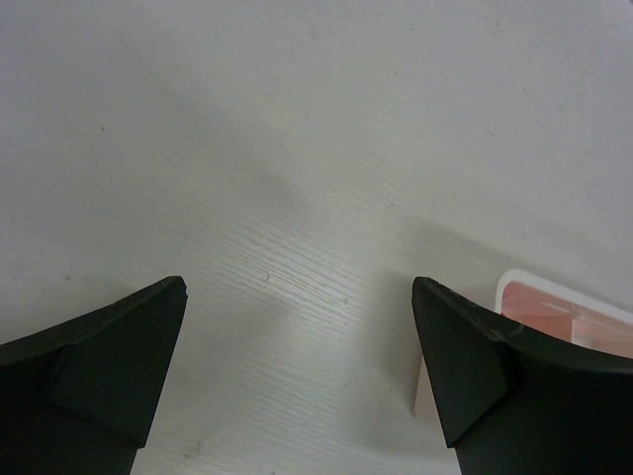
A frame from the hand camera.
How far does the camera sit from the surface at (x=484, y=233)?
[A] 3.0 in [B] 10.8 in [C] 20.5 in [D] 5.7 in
[B] 10.8 in
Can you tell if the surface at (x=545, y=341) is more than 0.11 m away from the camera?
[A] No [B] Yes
[A] No
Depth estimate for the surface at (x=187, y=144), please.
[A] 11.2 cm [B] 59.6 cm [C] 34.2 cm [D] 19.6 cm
[D] 19.6 cm
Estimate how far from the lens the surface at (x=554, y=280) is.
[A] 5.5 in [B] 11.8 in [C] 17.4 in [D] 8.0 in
[B] 11.8 in
